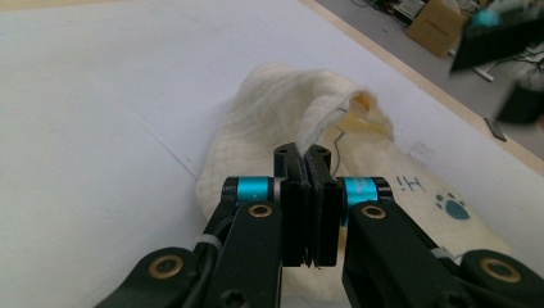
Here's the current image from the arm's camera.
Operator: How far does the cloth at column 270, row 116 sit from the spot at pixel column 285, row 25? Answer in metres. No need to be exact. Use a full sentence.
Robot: A straight line from the spot at pixel column 285, row 25 to the cloth at column 270, row 116 would be 0.22 meters long.
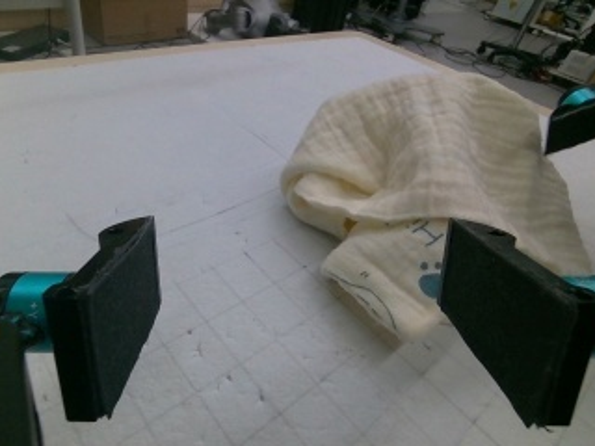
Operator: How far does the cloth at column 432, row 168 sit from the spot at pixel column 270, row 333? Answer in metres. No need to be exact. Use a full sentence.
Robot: A straight line from the spot at pixel column 270, row 333 to the cloth at column 432, row 168 would be 0.11 meters long.
